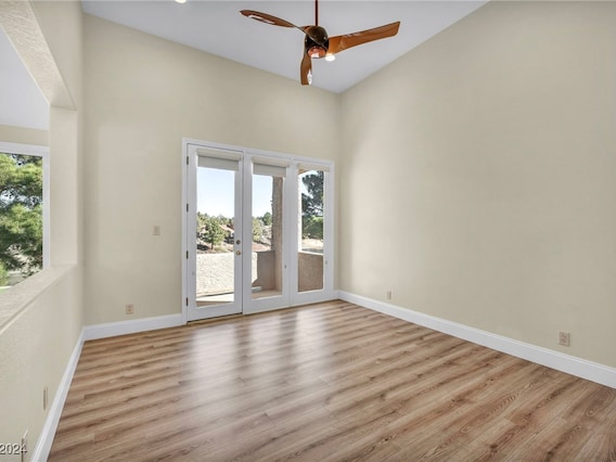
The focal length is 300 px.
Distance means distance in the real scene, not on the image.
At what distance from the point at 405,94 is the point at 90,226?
4330 mm

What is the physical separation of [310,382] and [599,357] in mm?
2442

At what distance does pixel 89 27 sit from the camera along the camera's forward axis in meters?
3.46

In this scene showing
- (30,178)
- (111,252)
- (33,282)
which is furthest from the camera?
(30,178)

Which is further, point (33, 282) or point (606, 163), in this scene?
point (606, 163)

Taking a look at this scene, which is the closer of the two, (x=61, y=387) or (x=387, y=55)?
(x=61, y=387)

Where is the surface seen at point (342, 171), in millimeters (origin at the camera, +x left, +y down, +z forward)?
(-614, -1057, 5417)

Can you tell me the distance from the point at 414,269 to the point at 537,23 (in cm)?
290

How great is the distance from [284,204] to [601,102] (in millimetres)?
3760

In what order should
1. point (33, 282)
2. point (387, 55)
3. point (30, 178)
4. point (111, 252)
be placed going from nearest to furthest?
point (33, 282) → point (111, 252) → point (387, 55) → point (30, 178)

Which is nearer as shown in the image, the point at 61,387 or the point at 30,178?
the point at 61,387

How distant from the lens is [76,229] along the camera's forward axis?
2.93 metres

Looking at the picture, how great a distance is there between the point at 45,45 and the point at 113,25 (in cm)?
225

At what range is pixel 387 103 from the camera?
4525 millimetres

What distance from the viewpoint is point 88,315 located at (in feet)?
11.4

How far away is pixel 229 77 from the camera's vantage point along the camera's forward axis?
14.3ft

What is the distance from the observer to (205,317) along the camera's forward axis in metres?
4.18

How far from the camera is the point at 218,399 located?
2.28m

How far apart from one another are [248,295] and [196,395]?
2.18m

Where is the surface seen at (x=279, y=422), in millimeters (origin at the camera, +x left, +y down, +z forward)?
(189, 1265, 2011)

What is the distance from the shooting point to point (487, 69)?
330 centimetres

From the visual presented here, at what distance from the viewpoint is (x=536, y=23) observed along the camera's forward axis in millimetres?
2895

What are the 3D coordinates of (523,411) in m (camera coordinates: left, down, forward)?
(-1.52, 1.28, 2.12)
